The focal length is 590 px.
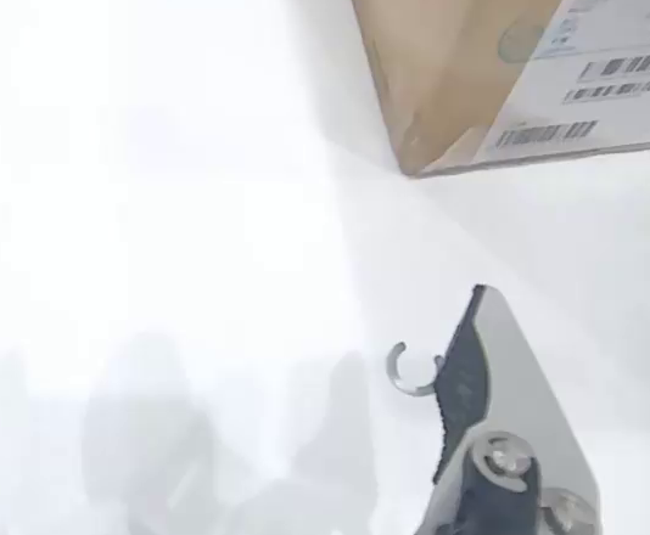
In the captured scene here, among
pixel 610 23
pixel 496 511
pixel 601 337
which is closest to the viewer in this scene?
pixel 496 511

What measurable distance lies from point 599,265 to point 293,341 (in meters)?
0.11

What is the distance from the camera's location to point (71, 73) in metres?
0.24

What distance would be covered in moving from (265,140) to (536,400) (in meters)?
0.16

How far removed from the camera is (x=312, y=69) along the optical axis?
0.830 ft

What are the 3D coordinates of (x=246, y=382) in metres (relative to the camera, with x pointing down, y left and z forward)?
(0.039, 0.026, 0.197)

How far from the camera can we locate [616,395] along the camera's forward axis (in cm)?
20.4

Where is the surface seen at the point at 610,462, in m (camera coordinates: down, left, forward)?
(0.059, -0.084, 0.196)

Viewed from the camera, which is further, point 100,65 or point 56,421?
point 100,65

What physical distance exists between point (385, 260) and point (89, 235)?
111mm

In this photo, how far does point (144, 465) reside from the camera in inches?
7.17

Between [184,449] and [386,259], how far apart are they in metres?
0.10

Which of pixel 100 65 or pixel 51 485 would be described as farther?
pixel 100 65

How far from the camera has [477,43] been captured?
0.564 feet

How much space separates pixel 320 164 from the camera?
234 mm

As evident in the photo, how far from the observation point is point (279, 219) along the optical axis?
0.729 ft

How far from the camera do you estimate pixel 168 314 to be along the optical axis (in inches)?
8.03

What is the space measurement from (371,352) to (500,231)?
6.5 cm

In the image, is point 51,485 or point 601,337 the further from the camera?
point 601,337

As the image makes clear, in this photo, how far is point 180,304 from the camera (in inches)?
8.10

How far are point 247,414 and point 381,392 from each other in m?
0.04

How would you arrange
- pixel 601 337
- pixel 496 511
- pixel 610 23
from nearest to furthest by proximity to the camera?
pixel 496 511 < pixel 610 23 < pixel 601 337

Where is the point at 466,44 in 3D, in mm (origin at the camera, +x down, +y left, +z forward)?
(-62, -38, 172)
